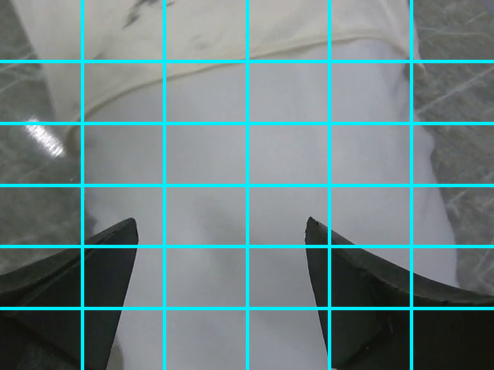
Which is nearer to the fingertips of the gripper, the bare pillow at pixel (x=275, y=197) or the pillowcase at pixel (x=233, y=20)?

the bare pillow

